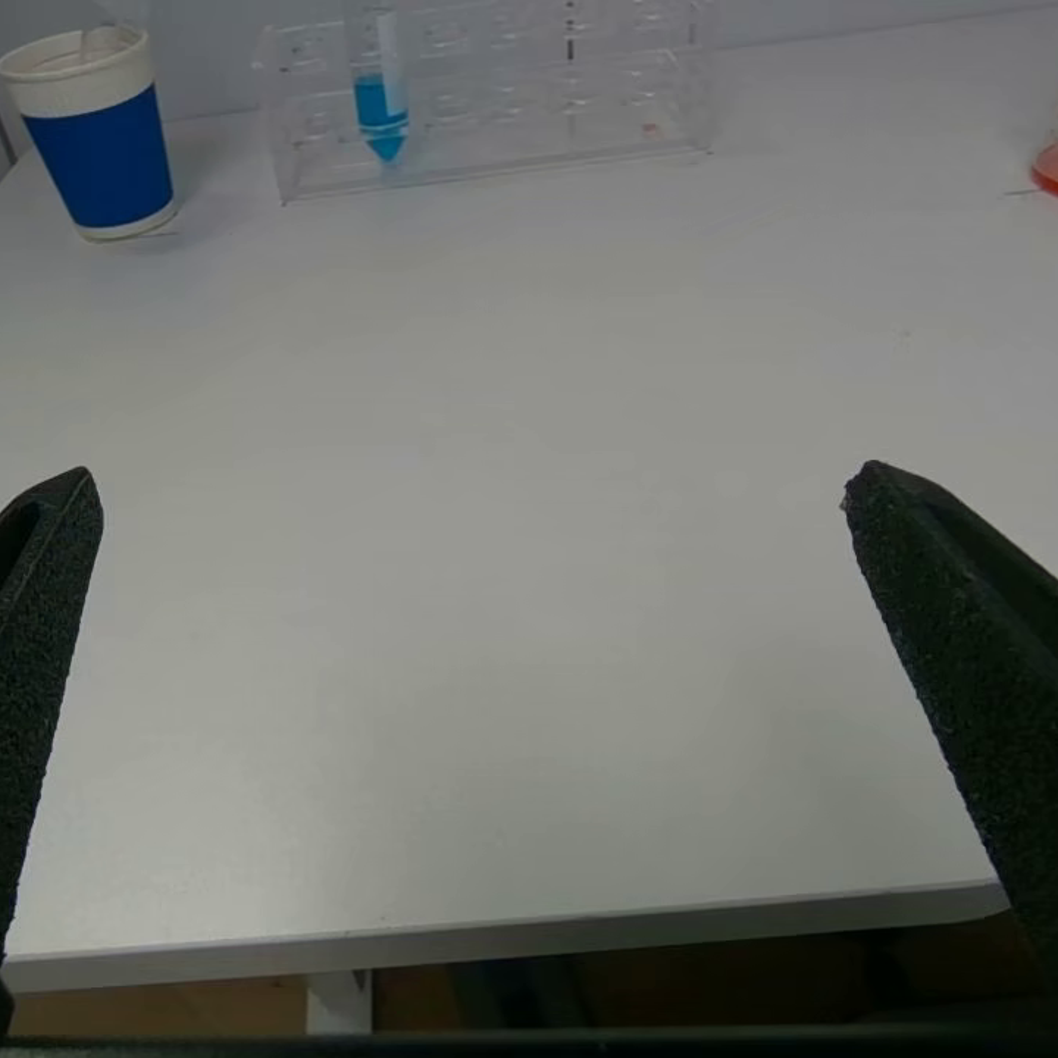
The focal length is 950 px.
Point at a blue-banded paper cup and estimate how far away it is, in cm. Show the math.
Pixel: (77, 75)
Edges: (35, 145), (160, 124)
Apparent span = √((160 − 35)² + (145 − 124)²) = 127 px
Real span ≈ 6.4 cm
Distance from the camera = focal length × real span / apparent span = 950 × 6.4 / 127 = 47.9 cm
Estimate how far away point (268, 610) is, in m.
0.297
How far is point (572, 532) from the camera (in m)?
0.303
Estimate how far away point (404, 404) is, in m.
0.367
